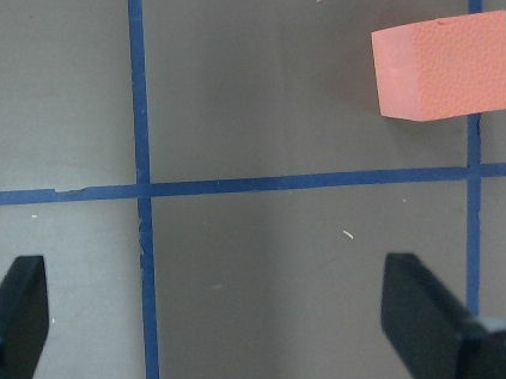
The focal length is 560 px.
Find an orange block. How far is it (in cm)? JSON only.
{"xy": [442, 67], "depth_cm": 33.8}
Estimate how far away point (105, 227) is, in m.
0.41
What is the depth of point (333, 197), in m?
0.41
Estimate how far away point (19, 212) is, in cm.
40.3
